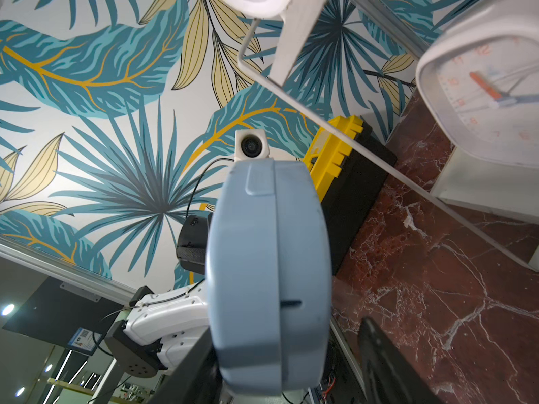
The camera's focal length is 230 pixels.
<question>what is distance of the white rounded-square clock at (513,101) to the camera
[1] 0.402 m
[2] 0.186 m
[3] 0.126 m
[4] 0.273 m</question>
<answer>3</answer>
<question>Alignment to the white rounded-square clock at (513,101), two components please: lateral and vertical.
[1] 0.122 m to the right, 0.077 m down
[2] 0.122 m to the left, 0.077 m up
[3] 0.122 m to the left, 0.077 m down
[4] 0.122 m to the right, 0.077 m up</question>
<answer>4</answer>
